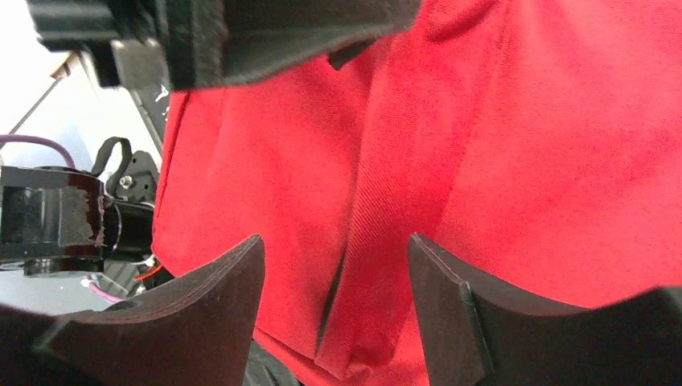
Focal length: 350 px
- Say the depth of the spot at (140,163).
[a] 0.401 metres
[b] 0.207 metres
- a
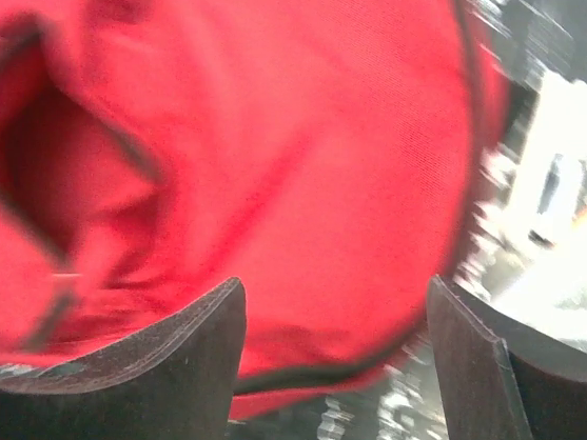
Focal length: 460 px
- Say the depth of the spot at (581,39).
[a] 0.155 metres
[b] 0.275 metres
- b
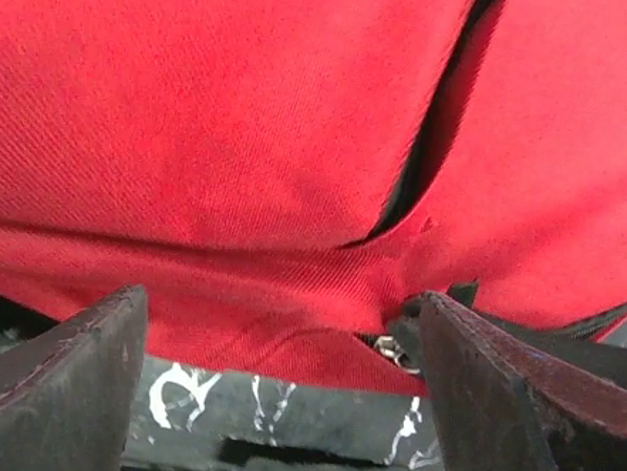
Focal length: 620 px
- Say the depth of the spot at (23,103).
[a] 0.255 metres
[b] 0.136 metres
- b
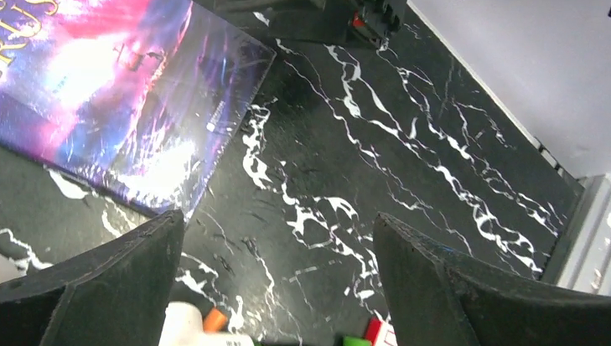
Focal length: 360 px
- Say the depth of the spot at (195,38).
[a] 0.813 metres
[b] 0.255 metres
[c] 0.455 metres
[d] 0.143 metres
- b
